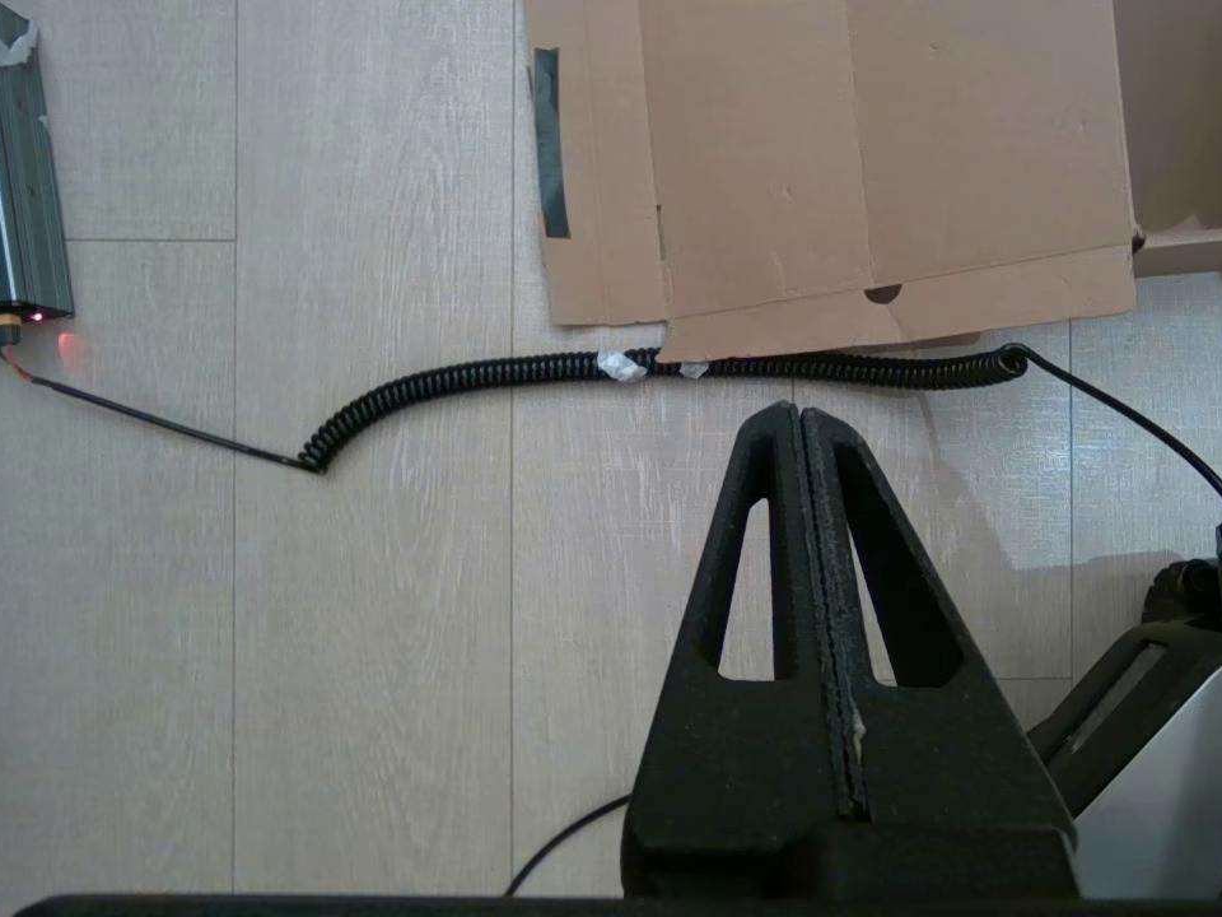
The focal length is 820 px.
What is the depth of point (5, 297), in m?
0.537
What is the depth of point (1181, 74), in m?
0.588
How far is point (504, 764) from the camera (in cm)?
59.2
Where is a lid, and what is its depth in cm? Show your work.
Position in the image: (878, 153)
Endpoints: (540, 180), (1130, 180)
Apparent size = 1130 - 540 = 590 px
Real size ≈ 39.0 cm
Depth = focal length × real size / apparent size = 820 × 39.0 / 590 = 54.2 cm
